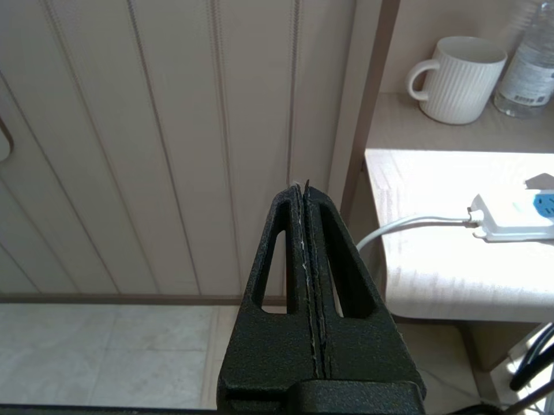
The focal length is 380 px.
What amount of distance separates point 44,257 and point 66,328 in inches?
9.06

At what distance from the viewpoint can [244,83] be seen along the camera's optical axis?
625 millimetres

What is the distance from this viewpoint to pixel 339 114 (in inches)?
26.18

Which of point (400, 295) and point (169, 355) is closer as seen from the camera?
point (400, 295)

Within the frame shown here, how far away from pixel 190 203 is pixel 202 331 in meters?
0.42

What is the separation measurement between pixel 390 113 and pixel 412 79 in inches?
2.30

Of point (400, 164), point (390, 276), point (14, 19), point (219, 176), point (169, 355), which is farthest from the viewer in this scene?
point (169, 355)

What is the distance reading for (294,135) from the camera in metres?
0.70

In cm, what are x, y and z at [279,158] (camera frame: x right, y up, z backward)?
(0.5, 9.6, -73.6)

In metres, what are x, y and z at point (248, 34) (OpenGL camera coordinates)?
(-0.043, 0.260, -0.569)

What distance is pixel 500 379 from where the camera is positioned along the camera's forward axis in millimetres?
982

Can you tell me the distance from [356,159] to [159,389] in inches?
31.31

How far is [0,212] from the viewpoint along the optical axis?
83.0 cm

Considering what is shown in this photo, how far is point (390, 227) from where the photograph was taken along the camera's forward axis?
404 mm

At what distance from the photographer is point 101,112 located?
65.7cm

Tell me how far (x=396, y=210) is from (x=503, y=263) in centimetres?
11.7

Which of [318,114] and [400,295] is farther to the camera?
[318,114]

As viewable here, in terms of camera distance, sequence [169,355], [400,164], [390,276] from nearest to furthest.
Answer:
[390,276] → [400,164] → [169,355]

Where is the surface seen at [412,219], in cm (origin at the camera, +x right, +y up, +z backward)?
(14.6, -1.3, -40.9)

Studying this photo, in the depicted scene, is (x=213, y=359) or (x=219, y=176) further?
(x=213, y=359)

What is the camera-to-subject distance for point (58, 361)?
97.9 centimetres

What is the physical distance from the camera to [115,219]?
85.2cm

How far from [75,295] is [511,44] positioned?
116.5cm
